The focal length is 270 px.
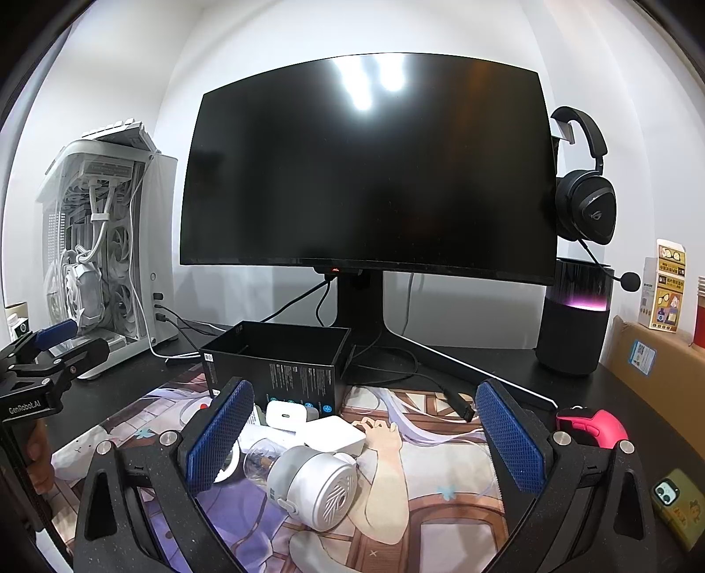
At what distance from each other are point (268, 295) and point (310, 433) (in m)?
0.60

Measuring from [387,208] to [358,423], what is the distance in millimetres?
264

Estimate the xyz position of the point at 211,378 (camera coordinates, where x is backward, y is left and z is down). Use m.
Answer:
(-0.293, 0.195, 0.093)

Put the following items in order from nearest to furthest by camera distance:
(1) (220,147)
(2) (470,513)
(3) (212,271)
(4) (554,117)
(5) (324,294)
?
(2) (470,513), (4) (554,117), (1) (220,147), (5) (324,294), (3) (212,271)

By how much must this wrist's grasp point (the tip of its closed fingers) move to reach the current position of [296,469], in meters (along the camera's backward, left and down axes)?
(-0.019, 0.046, 0.069)

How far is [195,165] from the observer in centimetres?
36.7

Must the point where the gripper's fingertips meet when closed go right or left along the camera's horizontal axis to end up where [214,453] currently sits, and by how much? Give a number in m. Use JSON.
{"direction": "left", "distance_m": 0.051}

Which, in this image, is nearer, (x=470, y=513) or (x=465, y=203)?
(x=470, y=513)

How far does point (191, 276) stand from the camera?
0.80 metres

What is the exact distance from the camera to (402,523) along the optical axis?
0.506ft

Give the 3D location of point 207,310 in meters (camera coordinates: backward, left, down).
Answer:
(-0.813, 0.542, 0.018)

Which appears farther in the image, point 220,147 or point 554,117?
point 220,147

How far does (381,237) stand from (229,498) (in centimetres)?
33.3

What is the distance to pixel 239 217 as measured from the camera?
370 mm

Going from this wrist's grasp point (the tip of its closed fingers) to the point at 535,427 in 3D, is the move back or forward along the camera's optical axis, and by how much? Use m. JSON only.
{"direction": "back", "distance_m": 0.061}

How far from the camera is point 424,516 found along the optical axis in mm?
159

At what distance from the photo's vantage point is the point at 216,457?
0.07m

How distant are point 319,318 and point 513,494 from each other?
63.6cm

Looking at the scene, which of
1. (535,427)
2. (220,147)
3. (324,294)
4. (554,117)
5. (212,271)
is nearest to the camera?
(535,427)

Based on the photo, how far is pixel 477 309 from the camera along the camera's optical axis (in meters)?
0.65

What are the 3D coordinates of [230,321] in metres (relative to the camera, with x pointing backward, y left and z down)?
(-0.802, 0.439, 0.050)

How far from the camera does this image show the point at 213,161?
35.9 centimetres

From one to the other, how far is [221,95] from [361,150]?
1.048 ft

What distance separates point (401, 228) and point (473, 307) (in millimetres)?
402

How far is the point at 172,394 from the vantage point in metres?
0.29

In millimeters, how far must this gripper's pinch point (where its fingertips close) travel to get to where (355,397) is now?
232

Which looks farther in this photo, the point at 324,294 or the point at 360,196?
the point at 324,294
